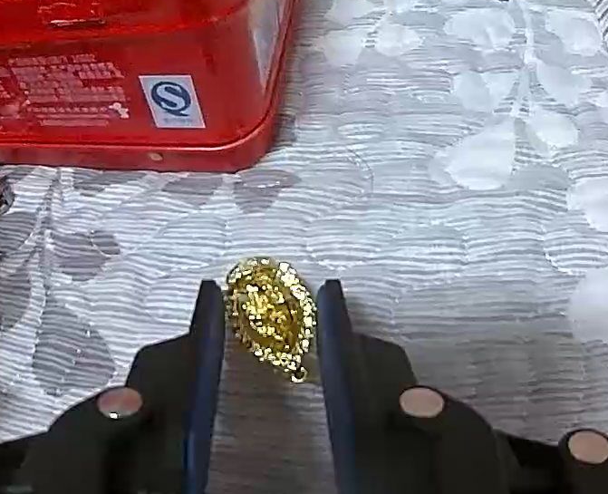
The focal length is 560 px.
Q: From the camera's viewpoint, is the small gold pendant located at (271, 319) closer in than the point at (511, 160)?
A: yep
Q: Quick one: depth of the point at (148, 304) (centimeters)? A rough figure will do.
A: 14 cm
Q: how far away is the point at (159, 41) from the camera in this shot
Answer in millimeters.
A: 125 mm
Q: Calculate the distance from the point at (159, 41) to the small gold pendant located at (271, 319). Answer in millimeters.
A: 71 mm
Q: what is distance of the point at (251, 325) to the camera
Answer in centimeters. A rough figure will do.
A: 13 cm
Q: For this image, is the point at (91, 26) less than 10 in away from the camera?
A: yep
